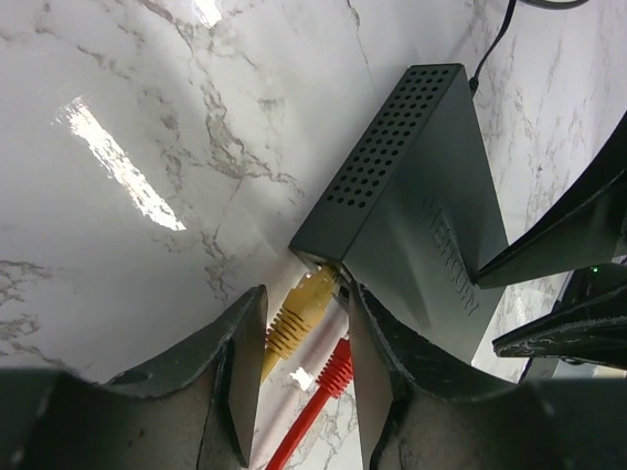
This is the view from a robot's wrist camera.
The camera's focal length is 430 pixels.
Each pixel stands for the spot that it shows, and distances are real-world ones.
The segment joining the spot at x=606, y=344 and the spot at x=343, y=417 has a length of 12.4 cm.
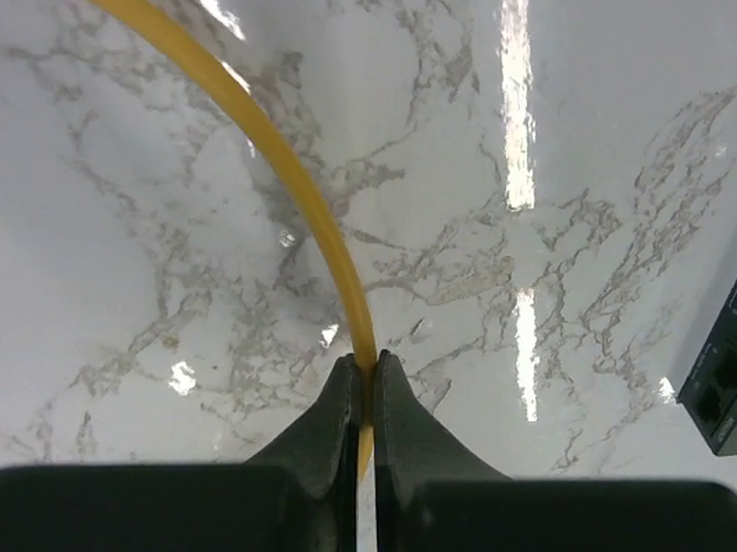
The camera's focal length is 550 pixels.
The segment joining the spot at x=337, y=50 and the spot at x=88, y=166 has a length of 6.2 cm.
